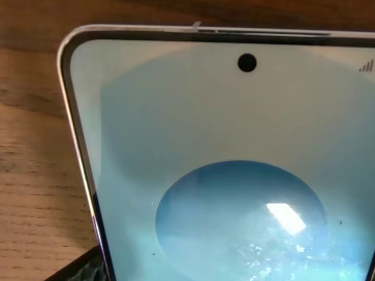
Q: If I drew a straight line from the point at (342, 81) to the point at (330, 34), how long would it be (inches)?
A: approx 0.4 inches
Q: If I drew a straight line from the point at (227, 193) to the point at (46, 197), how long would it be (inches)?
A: approx 1.9 inches
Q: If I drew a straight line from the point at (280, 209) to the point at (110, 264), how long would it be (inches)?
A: approx 1.9 inches
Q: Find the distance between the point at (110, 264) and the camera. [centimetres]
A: Looks like 9.0 centimetres.
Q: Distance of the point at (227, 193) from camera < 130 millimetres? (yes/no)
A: Yes
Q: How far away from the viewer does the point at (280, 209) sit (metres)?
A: The point at (280, 209) sits about 0.072 metres away.
